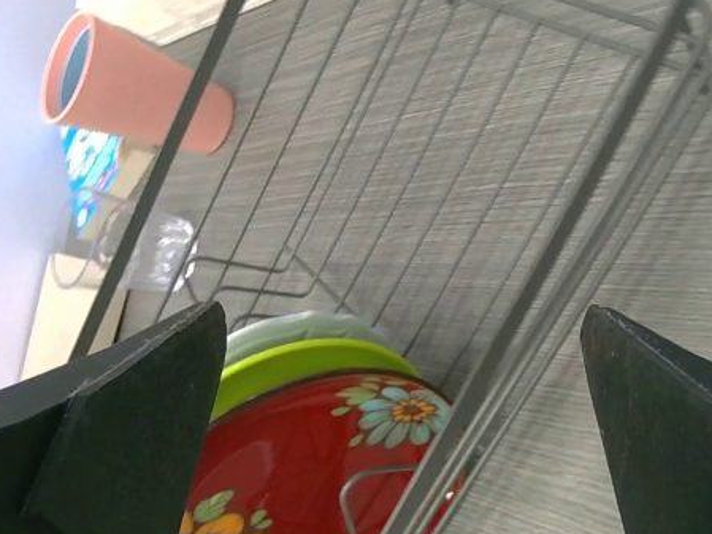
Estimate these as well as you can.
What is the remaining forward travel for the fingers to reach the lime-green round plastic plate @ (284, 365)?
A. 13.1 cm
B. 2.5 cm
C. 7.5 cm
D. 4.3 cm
D
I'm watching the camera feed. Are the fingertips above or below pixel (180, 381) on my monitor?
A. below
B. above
B
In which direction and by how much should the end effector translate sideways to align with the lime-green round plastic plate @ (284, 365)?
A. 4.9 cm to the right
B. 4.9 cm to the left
B
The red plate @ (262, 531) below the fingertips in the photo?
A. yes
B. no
A
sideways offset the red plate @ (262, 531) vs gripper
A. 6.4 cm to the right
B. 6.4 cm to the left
B
